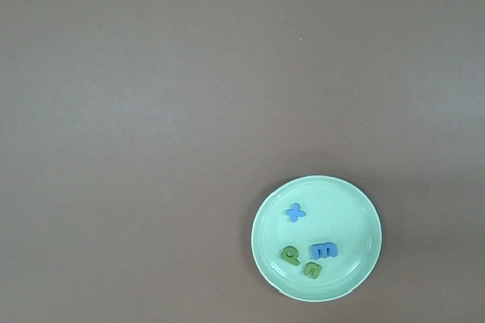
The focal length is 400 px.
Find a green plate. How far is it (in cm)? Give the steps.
Position in the image: (316, 230)
Opposite edges: (251, 238), (381, 238)
Apparent span = 381 - 251 = 130 px
Physical span ~ 19.9 cm
Distance from the camera = focal length * physical span / apparent span = 400 * 19.9 / 130 = 61.2 cm
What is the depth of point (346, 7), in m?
0.57
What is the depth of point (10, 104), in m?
0.59
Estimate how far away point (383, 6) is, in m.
0.57
